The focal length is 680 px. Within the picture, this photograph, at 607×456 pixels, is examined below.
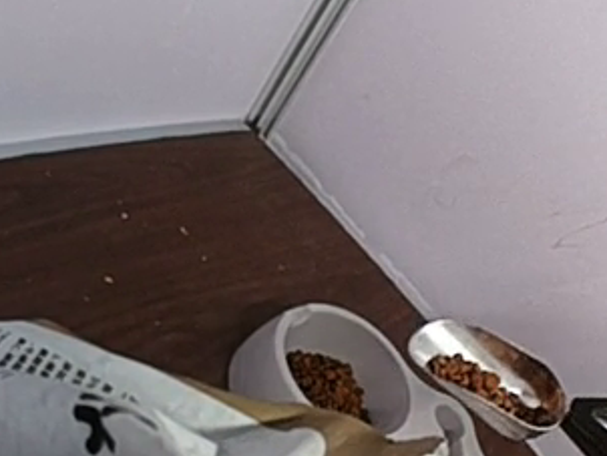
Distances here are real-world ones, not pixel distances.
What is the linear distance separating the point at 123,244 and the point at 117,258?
19mm

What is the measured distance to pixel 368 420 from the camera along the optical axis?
0.558 meters

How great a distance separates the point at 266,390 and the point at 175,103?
39.9 centimetres

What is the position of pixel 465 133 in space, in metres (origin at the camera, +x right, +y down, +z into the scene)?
(0.183, -0.108, 0.750)

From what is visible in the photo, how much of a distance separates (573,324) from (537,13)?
1.095 ft

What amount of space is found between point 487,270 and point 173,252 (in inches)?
14.24

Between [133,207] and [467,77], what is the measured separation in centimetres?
39.2

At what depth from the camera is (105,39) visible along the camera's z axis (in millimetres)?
613

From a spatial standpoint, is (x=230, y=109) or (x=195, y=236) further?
(x=230, y=109)

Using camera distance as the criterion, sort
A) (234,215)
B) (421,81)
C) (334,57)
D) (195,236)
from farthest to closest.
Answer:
(334,57)
(421,81)
(234,215)
(195,236)

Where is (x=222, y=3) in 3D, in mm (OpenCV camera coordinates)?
(-80, -240, 690)

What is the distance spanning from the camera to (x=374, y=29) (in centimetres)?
79.2

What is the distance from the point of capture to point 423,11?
0.753 meters

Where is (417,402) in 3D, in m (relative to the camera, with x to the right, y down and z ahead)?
(0.096, 0.143, 0.545)

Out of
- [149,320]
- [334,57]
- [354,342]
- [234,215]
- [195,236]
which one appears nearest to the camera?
[149,320]

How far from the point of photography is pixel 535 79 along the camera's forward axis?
69.1 centimetres

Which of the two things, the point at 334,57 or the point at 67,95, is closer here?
the point at 67,95

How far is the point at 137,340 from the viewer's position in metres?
0.507

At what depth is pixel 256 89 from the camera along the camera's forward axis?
85.1cm

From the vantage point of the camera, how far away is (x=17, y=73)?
562 mm

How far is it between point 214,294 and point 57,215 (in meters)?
0.155

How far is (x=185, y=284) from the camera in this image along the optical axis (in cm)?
58.0

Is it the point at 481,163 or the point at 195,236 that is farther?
the point at 481,163
